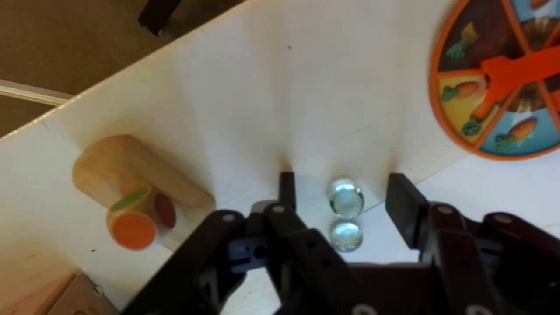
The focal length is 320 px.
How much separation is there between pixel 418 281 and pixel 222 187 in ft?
0.345

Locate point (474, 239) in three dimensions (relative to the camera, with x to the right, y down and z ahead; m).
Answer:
(0.059, 0.025, 0.099)

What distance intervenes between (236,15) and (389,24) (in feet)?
0.224

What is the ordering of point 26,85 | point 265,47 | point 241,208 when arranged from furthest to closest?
point 26,85
point 241,208
point 265,47

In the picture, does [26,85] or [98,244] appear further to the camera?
[26,85]

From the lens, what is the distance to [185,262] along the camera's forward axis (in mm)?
94

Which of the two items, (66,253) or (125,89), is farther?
(66,253)

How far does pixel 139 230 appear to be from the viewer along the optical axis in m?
0.124

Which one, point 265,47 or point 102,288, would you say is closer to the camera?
point 265,47

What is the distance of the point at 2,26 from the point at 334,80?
1409 mm

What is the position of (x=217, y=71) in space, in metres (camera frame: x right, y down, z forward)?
(-0.030, -0.040, 0.147)

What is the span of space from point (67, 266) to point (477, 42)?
0.238m

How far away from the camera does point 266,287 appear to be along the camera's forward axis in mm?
189

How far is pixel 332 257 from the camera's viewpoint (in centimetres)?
9.0

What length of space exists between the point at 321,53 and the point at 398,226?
0.291 feet

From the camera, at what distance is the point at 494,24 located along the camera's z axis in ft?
0.476

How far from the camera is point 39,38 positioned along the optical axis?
110.6cm

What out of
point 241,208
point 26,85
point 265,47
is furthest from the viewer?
point 26,85

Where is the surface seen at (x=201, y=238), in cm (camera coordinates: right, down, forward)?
(-2.6, 2.6, 10.5)

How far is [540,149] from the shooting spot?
0.546 ft

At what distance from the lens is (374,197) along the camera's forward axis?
17.3 centimetres

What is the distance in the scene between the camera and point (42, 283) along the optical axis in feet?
0.591
